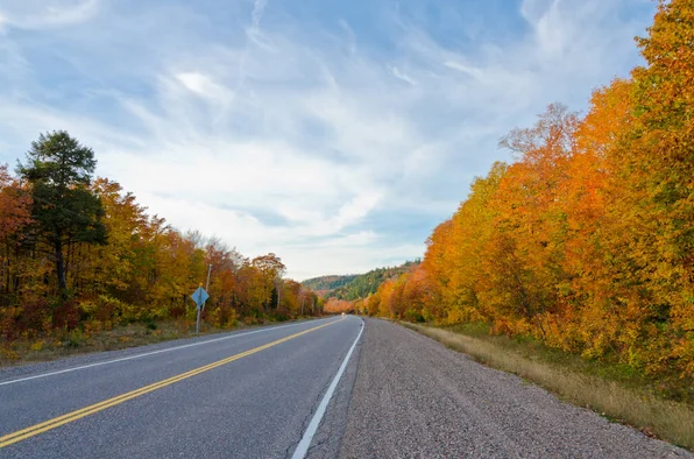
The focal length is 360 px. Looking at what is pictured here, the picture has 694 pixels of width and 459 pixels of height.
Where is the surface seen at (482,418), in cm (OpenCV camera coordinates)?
(218, 304, 585)

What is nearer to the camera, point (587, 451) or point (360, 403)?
point (587, 451)

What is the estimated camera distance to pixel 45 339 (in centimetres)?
1564

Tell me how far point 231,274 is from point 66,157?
1143 inches

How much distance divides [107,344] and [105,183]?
1750 centimetres

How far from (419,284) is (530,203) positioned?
29067mm

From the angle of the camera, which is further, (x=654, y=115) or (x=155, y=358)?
(x=155, y=358)

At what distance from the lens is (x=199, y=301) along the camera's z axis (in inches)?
982

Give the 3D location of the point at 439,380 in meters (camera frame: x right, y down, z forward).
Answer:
(2.33, 3.79, 9.16)

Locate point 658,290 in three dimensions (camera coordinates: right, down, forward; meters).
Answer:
(8.30, 1.63, 9.73)

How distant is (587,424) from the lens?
585cm

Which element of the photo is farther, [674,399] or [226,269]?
[226,269]

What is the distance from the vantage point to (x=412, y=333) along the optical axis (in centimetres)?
2810

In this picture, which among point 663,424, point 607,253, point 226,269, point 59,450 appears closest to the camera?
point 59,450

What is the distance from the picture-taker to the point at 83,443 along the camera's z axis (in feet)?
13.8

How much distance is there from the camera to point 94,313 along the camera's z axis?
2236cm

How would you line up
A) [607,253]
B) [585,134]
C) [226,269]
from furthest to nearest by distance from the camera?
[226,269] > [585,134] > [607,253]

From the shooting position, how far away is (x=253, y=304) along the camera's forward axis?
6143 centimetres

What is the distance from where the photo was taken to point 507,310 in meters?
19.3

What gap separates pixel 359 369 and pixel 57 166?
24.2 meters

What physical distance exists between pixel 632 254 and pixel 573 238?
173 inches

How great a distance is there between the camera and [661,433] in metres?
5.58

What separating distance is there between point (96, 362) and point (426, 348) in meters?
12.7
